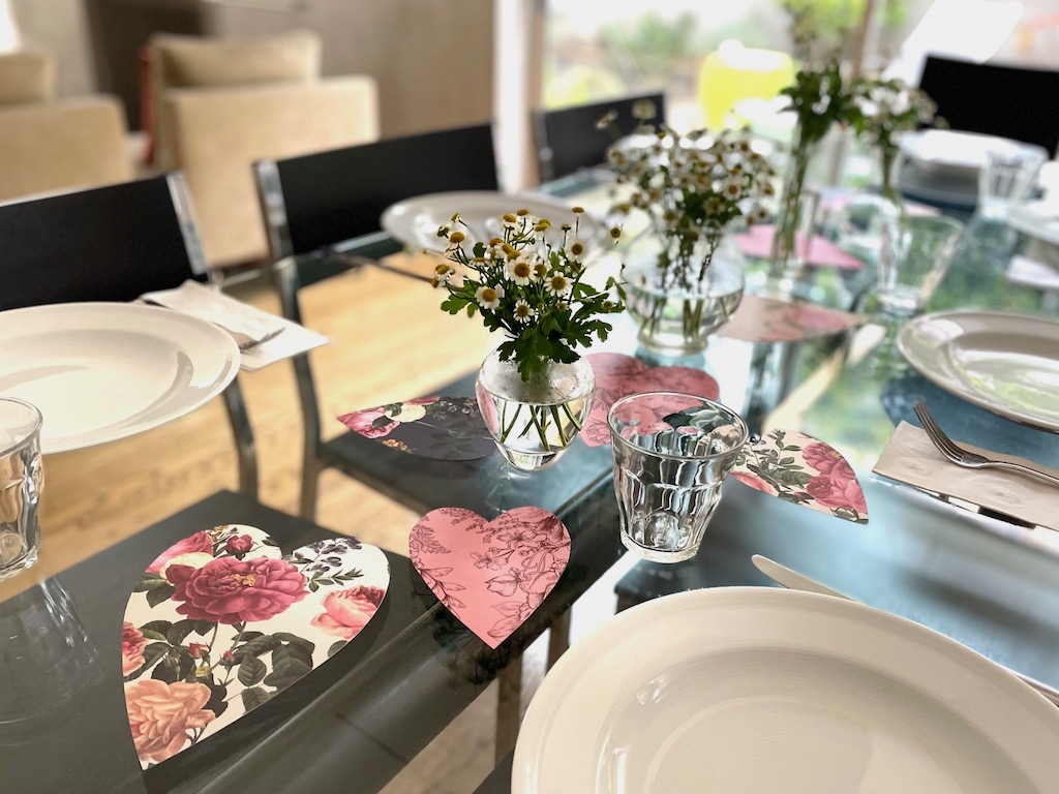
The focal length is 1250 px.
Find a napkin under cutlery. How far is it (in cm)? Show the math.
Location: (240, 323)
Edges: (145, 294), (323, 344)
Apparent span = sqrt((323 - 145)^2 + (344 - 294)^2) = 185 px
Actual span ≈ 15.8 cm
Distance = focal length * actual span / apparent span = 1250 * 15.8 / 185 = 106.8 cm
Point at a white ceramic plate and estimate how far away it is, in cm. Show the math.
Location: (478, 216)
Edges: (381, 220), (603, 224)
Apparent span = sqrt((603 - 381)^2 + (224 - 220)^2) = 222 px
Actual span ≈ 23.5 cm
Distance = focal length * actual span / apparent span = 1250 * 23.5 / 222 = 132.3 cm
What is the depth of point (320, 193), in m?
1.335
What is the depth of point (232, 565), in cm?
81.1
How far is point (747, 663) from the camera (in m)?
0.754
